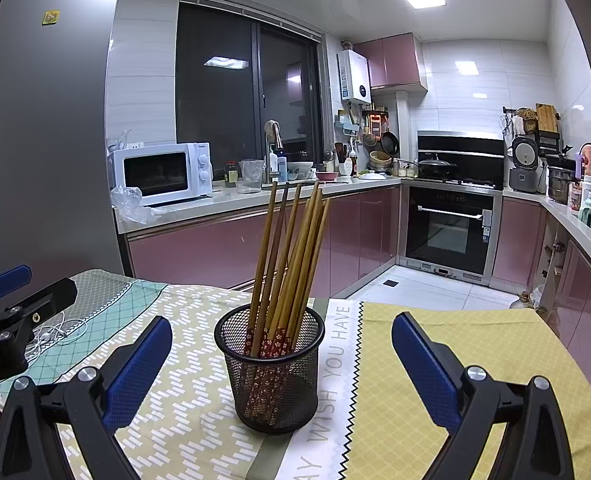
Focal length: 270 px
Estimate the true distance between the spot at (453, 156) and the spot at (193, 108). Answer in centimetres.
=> 219 centimetres
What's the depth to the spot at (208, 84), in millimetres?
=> 1478 millimetres
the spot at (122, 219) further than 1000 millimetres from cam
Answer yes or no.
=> No
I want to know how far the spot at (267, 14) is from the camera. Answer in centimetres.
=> 160 centimetres
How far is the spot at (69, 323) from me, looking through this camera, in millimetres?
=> 330 millimetres
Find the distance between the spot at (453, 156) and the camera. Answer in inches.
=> 83 inches
